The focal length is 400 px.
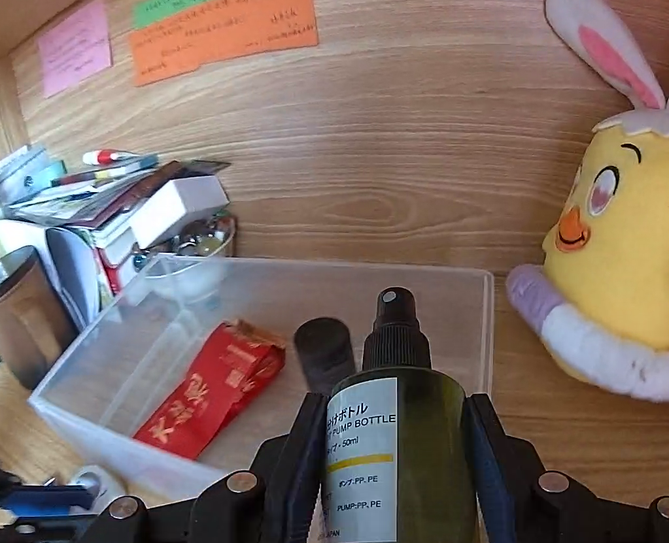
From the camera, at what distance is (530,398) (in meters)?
0.23

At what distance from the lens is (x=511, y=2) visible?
226mm

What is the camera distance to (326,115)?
329mm

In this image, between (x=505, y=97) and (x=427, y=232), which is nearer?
(x=505, y=97)

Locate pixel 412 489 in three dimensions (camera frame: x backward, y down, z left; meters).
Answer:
(-0.076, 0.046, -0.016)

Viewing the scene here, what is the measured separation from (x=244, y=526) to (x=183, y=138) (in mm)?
396

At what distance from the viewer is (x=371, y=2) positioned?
26.3cm

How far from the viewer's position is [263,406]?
0.26 meters

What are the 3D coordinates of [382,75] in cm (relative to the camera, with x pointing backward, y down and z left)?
(-29.4, -15.7, -3.3)

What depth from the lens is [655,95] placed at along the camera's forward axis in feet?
0.59

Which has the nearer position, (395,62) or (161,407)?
(161,407)

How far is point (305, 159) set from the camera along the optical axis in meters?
0.36

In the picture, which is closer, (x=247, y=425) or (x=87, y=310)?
(x=247, y=425)

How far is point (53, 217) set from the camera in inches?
12.22

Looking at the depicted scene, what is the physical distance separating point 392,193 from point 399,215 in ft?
0.07

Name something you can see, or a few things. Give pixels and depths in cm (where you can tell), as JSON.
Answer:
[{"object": "clear plastic bin", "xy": [467, 291]}, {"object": "green pump spray bottle", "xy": [401, 462], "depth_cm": 8.1}]

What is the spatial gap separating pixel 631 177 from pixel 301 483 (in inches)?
8.02

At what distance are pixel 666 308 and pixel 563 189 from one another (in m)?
0.17
